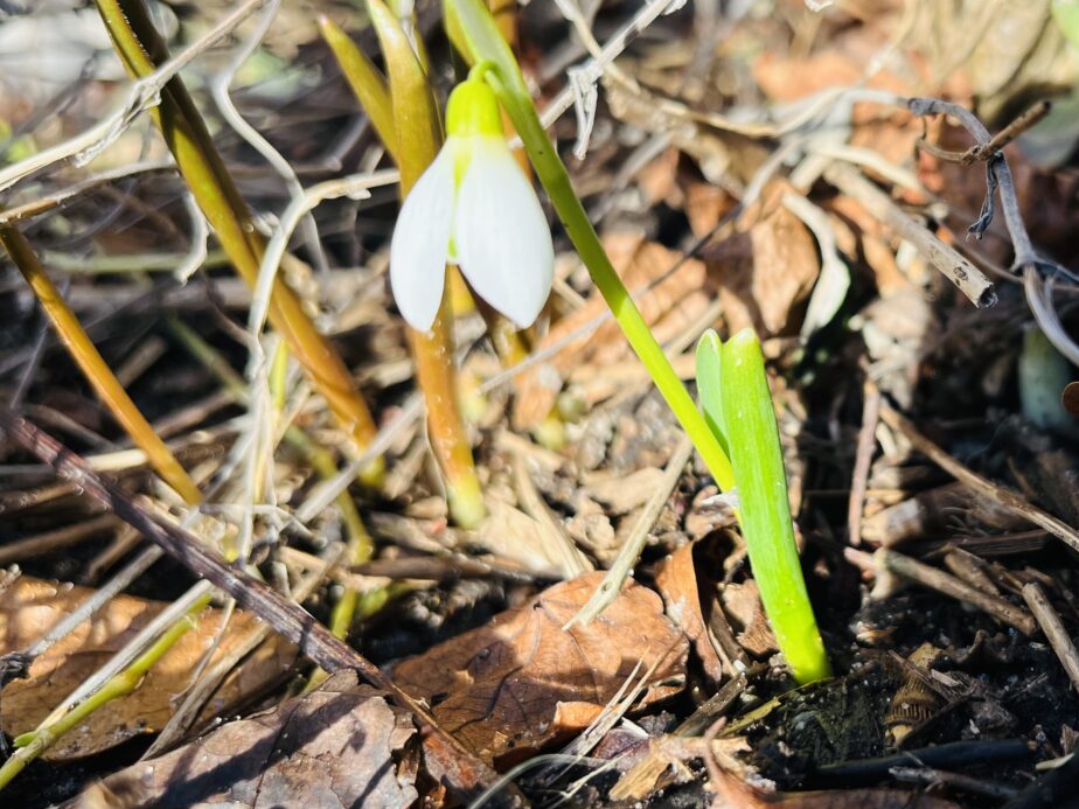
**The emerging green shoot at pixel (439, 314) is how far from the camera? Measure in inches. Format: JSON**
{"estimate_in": 6.9}

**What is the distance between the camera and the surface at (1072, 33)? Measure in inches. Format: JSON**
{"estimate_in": 8.4}

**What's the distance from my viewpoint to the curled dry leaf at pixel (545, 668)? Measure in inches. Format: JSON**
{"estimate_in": 6.6}

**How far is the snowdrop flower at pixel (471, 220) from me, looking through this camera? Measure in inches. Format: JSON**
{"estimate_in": 5.3}

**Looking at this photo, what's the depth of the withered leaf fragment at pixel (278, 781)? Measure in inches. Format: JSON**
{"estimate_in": 5.9}

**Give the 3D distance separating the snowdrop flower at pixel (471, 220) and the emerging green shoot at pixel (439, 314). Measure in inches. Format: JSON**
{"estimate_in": 1.6}

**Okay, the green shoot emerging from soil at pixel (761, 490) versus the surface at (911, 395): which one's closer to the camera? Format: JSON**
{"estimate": "green shoot emerging from soil at pixel (761, 490)"}

